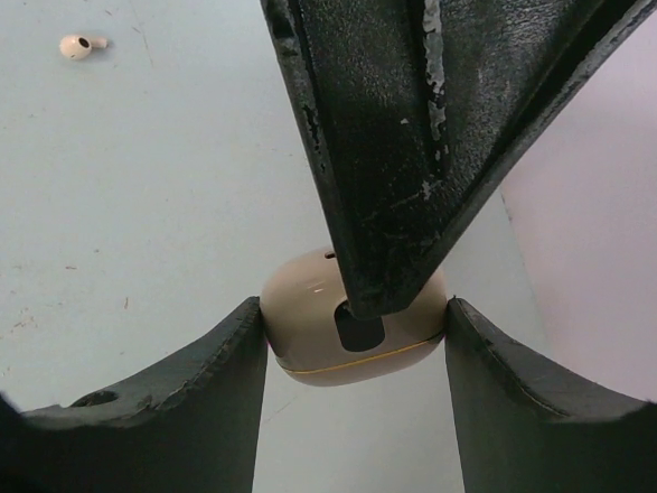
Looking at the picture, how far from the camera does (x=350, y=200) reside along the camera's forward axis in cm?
9.1

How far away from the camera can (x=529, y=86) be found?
0.257ft

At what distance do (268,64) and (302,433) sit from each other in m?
0.30

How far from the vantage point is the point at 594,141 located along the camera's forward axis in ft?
1.70

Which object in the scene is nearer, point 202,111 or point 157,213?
point 157,213

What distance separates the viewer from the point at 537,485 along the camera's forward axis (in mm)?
69

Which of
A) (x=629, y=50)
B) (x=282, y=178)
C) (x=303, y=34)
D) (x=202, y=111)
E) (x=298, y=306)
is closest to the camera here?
(x=303, y=34)

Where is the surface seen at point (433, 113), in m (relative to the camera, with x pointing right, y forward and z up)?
(0.018, 0.082, 0.023)

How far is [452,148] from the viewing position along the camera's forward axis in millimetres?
85

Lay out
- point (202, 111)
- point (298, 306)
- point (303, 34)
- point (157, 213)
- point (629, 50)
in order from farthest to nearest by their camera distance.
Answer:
point (629, 50), point (202, 111), point (157, 213), point (298, 306), point (303, 34)

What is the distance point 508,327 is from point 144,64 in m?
0.46

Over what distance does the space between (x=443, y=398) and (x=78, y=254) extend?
33.8cm

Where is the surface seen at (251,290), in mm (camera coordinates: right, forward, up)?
(-56, 361, -33)

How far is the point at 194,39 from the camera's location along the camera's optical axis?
1.242ft

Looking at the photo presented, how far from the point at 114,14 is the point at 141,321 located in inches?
8.42

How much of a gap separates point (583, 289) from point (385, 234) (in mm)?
557

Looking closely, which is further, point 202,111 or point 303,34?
point 202,111

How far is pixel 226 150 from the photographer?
1.229ft

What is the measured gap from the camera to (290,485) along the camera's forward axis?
13.61 inches

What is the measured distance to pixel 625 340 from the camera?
540mm

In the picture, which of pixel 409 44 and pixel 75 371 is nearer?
pixel 409 44

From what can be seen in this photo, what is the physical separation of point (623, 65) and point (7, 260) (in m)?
0.56

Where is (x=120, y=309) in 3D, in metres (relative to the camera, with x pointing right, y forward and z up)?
(-0.128, 0.306, -0.039)
